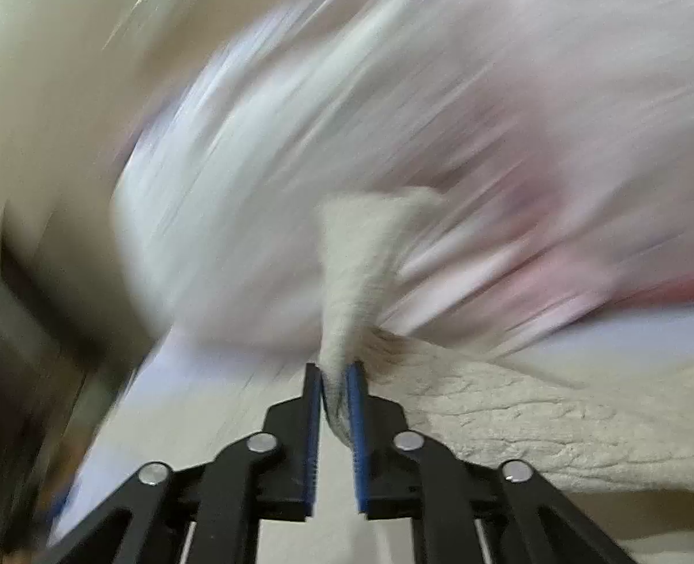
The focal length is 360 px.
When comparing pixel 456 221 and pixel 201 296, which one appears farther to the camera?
pixel 201 296

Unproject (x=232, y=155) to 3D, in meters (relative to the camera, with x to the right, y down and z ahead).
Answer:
(-0.092, -0.102, 0.261)

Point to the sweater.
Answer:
(566, 419)

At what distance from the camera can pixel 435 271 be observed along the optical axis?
246mm

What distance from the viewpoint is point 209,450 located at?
0.278 meters

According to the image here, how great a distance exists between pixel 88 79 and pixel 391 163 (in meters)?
0.521

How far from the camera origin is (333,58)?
20.2 centimetres

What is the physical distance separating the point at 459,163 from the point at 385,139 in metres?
0.052

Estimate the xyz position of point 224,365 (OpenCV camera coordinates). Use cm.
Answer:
(-13.7, 9.3, 37.1)

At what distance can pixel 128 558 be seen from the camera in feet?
0.127

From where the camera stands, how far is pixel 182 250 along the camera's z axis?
34.4 cm

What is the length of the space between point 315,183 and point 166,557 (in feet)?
0.776

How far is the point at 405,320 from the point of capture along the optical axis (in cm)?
25.5

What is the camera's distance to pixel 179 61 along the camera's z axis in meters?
0.348

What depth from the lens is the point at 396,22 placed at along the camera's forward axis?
181mm

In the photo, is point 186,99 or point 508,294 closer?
point 508,294

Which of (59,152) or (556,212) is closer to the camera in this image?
(556,212)

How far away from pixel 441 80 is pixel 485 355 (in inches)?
7.18
